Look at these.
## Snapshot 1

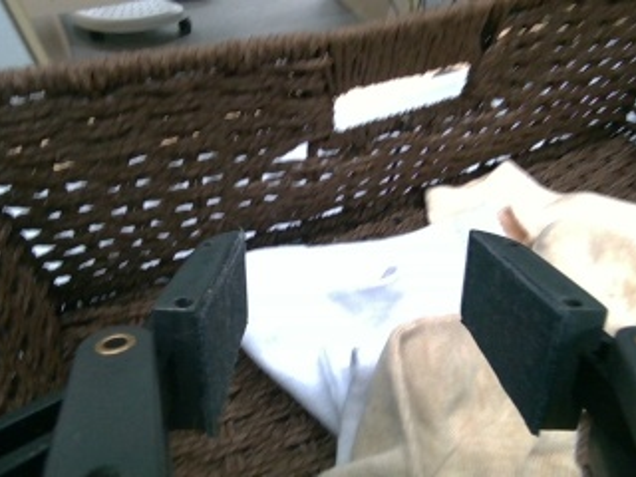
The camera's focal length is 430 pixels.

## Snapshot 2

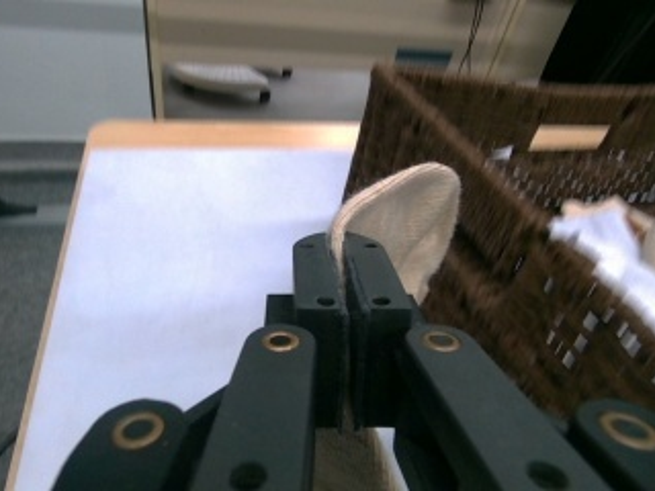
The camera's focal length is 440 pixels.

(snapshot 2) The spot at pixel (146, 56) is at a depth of 48.6 inches.
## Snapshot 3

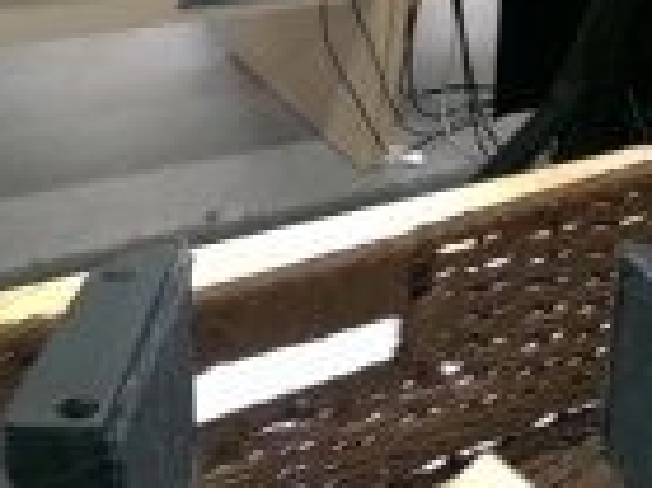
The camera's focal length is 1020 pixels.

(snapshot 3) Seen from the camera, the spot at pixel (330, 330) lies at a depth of 12.2 inches.
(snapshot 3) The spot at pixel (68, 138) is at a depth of 72.5 inches.
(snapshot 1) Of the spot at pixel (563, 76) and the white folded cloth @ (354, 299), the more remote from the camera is the spot at pixel (563, 76).
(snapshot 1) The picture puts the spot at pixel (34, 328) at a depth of 6.4 inches.
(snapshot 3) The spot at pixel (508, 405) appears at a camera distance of 14.6 inches.
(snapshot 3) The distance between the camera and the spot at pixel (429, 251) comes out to 12.6 inches.
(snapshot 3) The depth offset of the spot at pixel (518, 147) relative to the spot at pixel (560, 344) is 46.4 inches.
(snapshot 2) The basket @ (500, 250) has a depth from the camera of 7.6 inches.
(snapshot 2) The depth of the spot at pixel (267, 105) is 75.5 inches.
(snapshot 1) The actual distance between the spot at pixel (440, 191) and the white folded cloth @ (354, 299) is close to 4.1 inches.
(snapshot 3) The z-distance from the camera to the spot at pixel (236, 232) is 63.9 inches.
